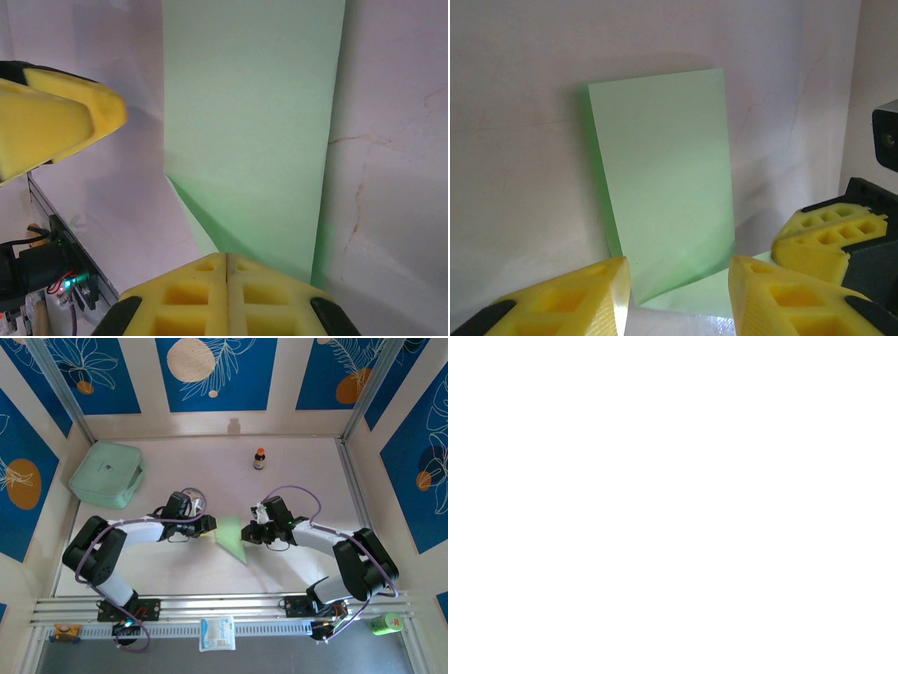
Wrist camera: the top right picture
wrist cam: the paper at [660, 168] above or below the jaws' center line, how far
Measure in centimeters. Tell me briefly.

Estimate: 0.7 cm up.

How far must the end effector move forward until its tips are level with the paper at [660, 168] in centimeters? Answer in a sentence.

It's 6.4 cm.

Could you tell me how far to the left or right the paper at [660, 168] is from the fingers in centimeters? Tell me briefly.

Something like 0.9 cm to the left.

